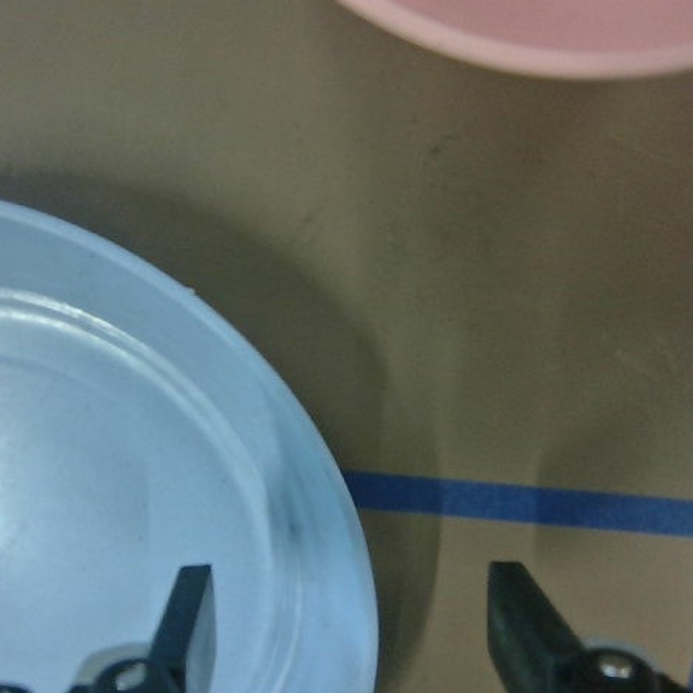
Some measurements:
> Should you shift left or right to be lined up with the white plate at (56, 432)?
Left.
> How much higher or lower than the tool line is the white plate at (56, 432), as seen by the wrist camera, in cm? Round it. Write numbers in words.
Up by four centimetres.
